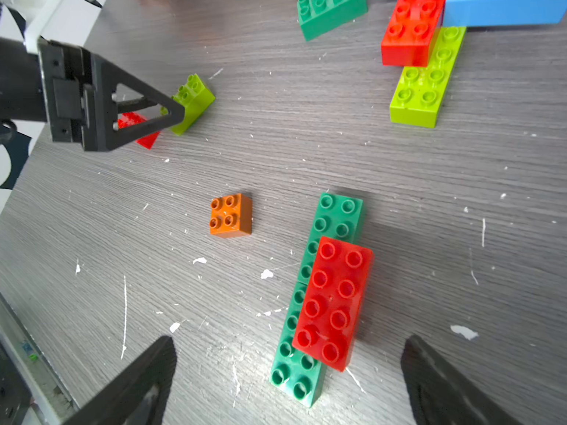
If the image is given a quarter turn counterclockwise, would the green brick at 420,92 end up below or above the red lego brick at 326,327?
Above.

Looking from the camera, where would a wedge on the orange-brown square brick at 231,209 stop it from drifting sideways into the red lego brick at 326,327, left or right?
Right.

If a perception system reported the orange-brown square brick at 231,209's side relative to the gripper in the camera view with left and right swapped by a bug, which side would it report, left or right?
Right.

Pushed sideways the long way to the frame's border, which border does the green brick at 420,92 hit, right or left?
Left.

